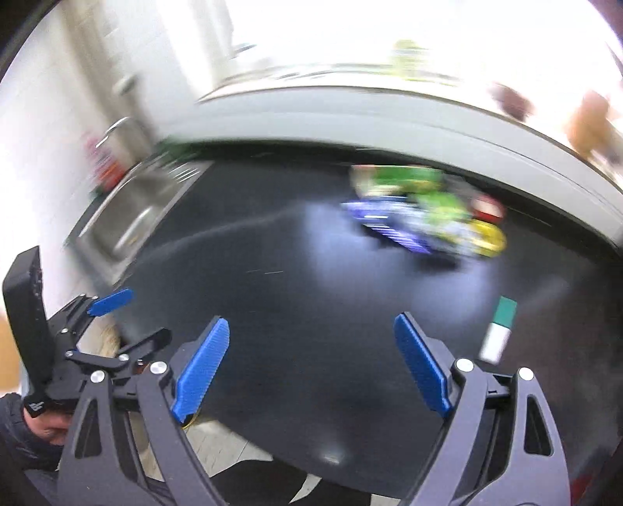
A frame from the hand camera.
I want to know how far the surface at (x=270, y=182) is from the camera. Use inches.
About 18.6 in.
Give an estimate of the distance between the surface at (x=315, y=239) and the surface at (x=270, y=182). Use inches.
About 7.3 in.
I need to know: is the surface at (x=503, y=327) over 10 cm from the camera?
Yes.
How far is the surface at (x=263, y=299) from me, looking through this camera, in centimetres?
About 32.8 cm.
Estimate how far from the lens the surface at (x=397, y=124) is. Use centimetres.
About 35.9 cm.
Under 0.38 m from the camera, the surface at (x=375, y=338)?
Yes.
